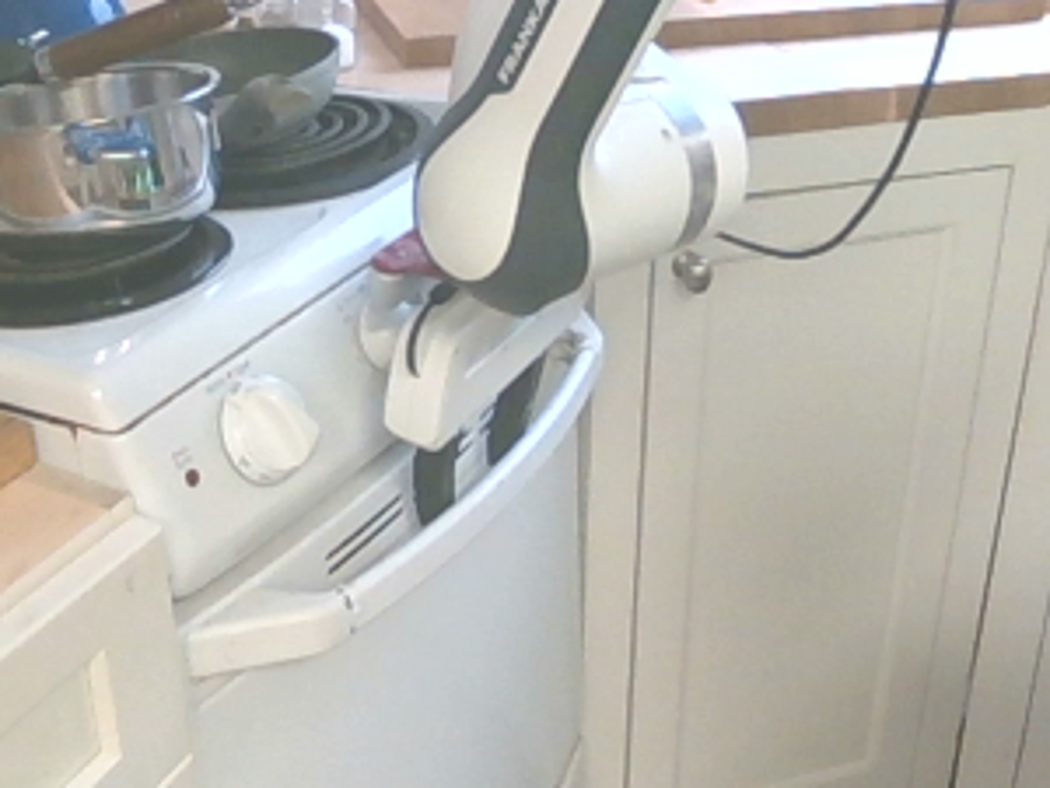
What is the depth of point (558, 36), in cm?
58.8
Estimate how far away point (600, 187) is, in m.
0.608
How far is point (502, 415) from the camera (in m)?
0.900
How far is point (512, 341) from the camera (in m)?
0.817
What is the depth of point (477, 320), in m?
0.761
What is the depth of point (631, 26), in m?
0.564
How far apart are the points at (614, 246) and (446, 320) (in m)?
0.147
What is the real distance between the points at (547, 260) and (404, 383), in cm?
16.6
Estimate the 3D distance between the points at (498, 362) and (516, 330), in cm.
2.3
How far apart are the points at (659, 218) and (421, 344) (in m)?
0.158
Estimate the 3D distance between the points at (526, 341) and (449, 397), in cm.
9.7
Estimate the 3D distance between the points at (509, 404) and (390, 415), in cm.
15.4
